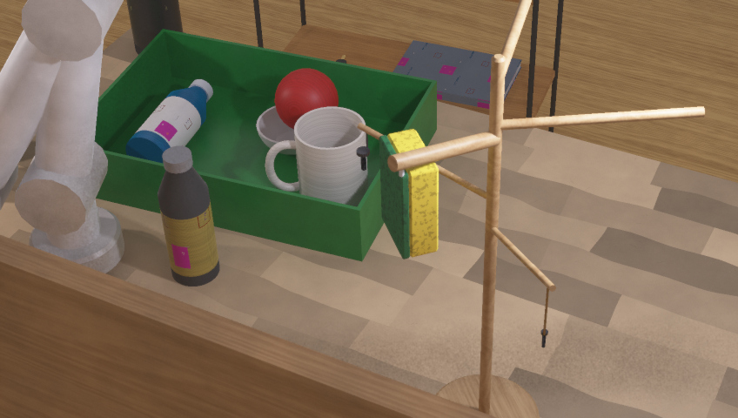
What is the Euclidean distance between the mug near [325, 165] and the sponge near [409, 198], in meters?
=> 0.44 meters
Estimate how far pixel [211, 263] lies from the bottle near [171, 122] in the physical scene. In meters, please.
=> 0.23 meters
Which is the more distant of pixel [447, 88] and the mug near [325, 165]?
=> Pixel [447, 88]
